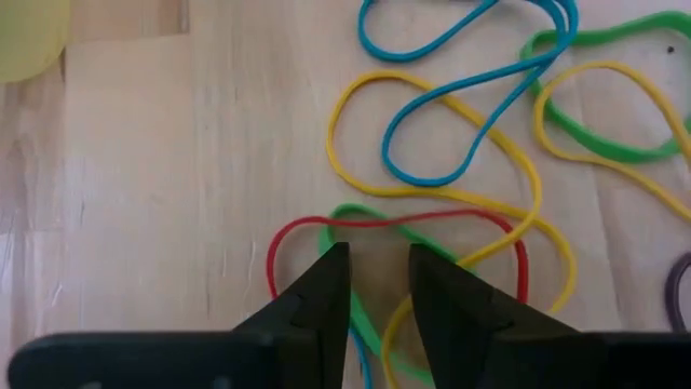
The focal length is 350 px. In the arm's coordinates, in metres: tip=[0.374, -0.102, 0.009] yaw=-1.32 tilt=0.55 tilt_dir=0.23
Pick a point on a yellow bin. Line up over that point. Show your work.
Yellow bin: at (35, 19)
Spot straight below the gripper: (380, 258)
Gap right in the picture ≈ -0.108 m
Gap up in the picture ≈ 0.073 m
Picture right, in the arm's axes = (cos(yaw), sin(yaw)) = (cos(-1.32), sin(-1.32)) = (0.248, -0.969)
Picture up, in the arm's axes = (-sin(yaw), cos(yaw)) = (0.969, 0.248)
Move = gap right × picture right + gap up × picture up = -0.108 × (0.248, -0.969) + 0.073 × (0.969, 0.248) = (0.044, 0.123) m
New position = tip + move = (0.374, -0.102) + (0.044, 0.123) = (0.418, 0.021) m
Length of the move = √(0.044² + 0.123²) = 0.131 m
Lined up already (within 0.02 m)? 0.131 ≥ 0.02, so no
